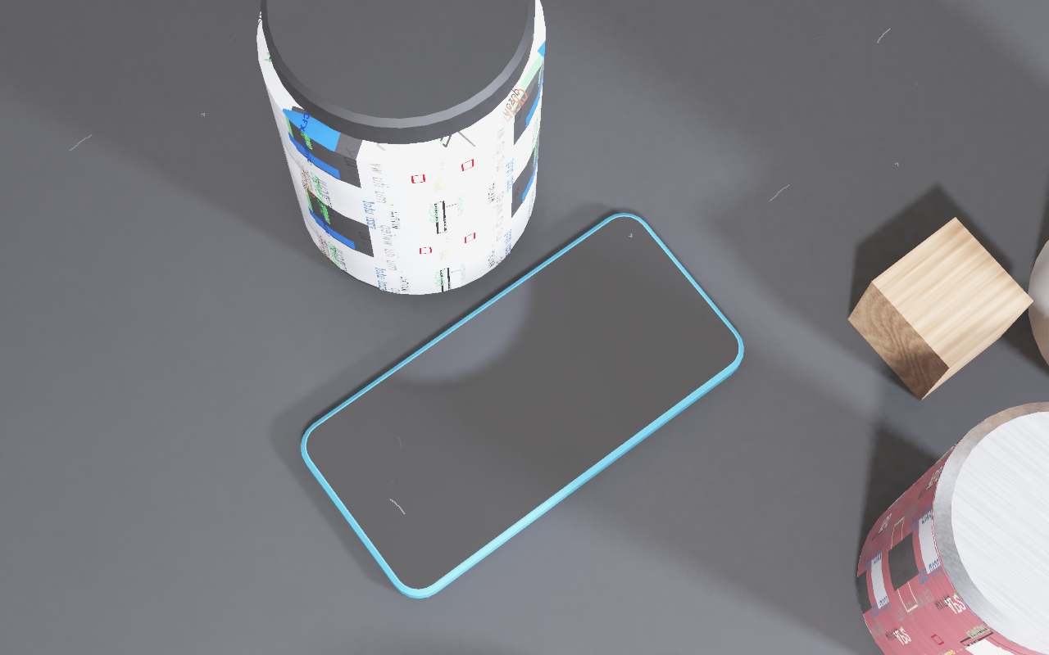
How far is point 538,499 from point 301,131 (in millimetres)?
157

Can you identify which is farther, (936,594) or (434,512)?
(434,512)

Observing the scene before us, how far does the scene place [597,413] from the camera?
57.2 cm

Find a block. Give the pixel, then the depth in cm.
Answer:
(938, 308), 55.4 cm

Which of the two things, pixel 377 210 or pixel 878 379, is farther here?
pixel 878 379

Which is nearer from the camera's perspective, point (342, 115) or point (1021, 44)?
point (342, 115)

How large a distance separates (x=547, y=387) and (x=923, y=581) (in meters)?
0.155

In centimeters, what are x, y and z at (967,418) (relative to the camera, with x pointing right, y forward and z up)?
(15.9, 58.2, -3.3)

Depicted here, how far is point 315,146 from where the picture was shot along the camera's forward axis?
0.488 meters

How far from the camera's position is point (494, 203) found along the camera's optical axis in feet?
1.757

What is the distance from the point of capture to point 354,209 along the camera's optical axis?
0.521 m

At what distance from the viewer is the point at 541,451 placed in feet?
1.860

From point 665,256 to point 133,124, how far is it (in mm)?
207

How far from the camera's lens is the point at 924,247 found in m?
0.561

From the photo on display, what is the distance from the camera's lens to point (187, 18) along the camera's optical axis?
0.629 metres

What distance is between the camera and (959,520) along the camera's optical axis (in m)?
0.458

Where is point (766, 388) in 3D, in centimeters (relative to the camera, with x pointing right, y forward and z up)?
(8.7, 58.5, -2.2)

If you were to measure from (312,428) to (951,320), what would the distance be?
22.3cm
